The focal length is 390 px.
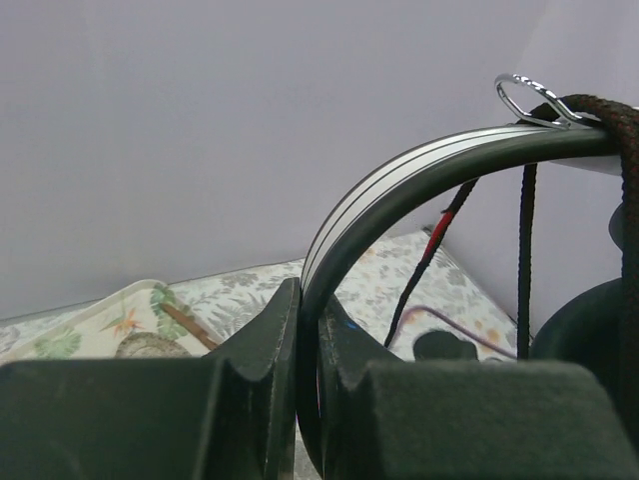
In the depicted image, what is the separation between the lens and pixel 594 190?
75.8 centimetres

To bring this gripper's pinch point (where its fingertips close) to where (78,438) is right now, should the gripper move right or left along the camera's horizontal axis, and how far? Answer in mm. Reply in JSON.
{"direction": "left", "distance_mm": 17}

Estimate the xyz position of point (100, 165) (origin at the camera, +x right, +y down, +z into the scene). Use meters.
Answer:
(-0.330, -0.122, 0.606)

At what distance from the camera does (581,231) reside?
31.20 inches

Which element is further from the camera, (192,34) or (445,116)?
(445,116)

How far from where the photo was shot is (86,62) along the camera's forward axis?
0.51 m

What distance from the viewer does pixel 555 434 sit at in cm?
3.0

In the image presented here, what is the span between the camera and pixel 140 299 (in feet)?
2.52

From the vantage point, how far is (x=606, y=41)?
27.65 inches

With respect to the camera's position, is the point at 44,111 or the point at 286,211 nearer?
the point at 44,111

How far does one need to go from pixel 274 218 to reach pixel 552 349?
0.71 meters

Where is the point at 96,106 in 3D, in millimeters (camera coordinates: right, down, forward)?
(-305, -194, 549)

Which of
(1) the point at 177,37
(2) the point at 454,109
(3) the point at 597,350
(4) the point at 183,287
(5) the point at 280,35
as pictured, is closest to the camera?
(3) the point at 597,350

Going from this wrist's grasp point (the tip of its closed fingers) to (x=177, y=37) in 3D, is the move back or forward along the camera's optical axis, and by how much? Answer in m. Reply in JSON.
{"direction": "forward", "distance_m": 0.389}

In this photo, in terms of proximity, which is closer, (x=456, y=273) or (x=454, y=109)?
(x=454, y=109)

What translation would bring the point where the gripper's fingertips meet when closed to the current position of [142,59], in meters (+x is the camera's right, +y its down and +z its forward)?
(-0.233, -0.272, 0.387)

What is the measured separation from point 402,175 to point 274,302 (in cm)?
5.3

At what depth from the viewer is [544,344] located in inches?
6.89

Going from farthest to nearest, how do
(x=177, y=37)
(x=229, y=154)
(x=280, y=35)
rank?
(x=229, y=154), (x=280, y=35), (x=177, y=37)

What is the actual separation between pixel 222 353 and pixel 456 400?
0.06 meters

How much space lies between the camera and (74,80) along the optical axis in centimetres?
51.5

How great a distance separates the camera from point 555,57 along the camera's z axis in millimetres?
784

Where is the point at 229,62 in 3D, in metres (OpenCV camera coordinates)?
(-0.125, -0.275, 0.591)

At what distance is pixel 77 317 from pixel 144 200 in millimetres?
248

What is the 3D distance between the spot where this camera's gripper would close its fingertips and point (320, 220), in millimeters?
773

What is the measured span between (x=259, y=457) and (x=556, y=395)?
47mm

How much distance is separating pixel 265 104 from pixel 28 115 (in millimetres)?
340
